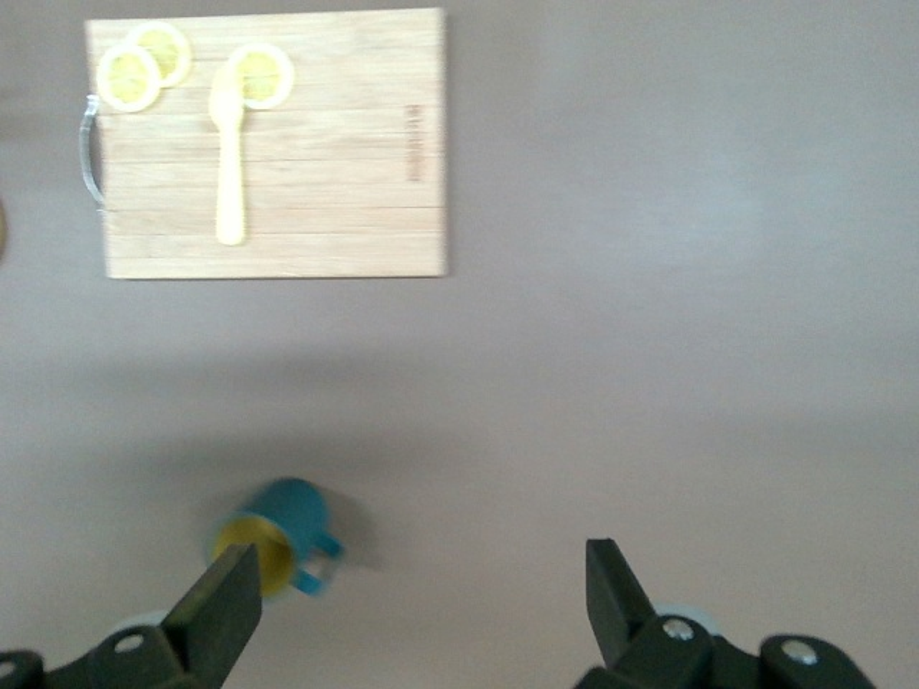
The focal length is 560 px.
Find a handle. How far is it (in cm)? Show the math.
Pixel: (231, 208)
Edges: (230, 128), (230, 244)
Apparent size = 244 - 128 = 116 px
True size ~ 10.5 cm
Distance from the camera = focal length * true size / apparent size = 560 * 10.5 / 116 = 50.7 cm
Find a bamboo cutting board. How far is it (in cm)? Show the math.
Pixel: (342, 164)
Edges: (101, 146), (444, 142)
Apparent size = sqrt((444 - 101)**2 + (146 - 142)**2) = 343 px
True size ~ 32.5 cm
Distance from the camera = focal length * true size / apparent size = 560 * 32.5 / 343 = 53.1 cm
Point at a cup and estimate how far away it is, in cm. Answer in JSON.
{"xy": [285, 517], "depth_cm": 48.4}
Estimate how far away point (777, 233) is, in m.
0.504
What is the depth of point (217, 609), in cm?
12.2
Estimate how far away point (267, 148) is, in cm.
50.8
